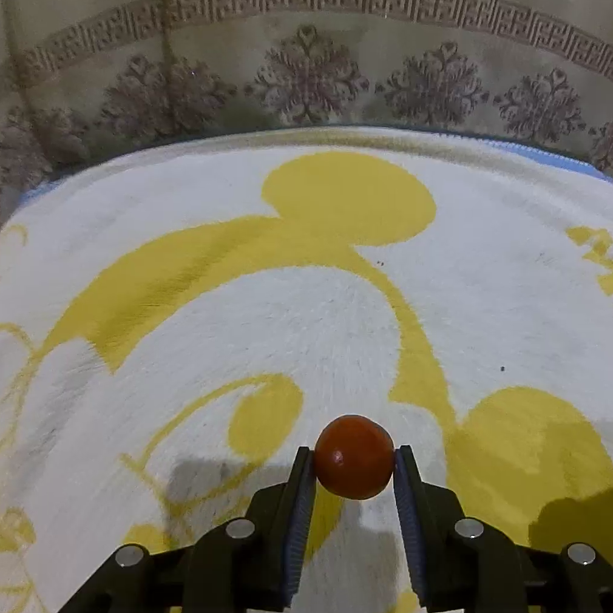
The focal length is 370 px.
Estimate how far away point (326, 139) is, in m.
0.334
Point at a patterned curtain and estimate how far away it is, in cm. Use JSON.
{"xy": [334, 77], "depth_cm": 33.7}
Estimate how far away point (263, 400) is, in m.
0.221
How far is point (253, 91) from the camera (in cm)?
32.8
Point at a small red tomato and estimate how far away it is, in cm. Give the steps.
Pixel: (354, 456)
Edge pixels: (338, 496), (370, 419)
Size in the image = sqrt((370 - 338)**2 + (496 - 419)**2) = 83 px
Actual size ~ 2.8 cm
Distance from the camera = focal length * actual size / size in the image = 370 * 2.8 / 83 = 12.5 cm
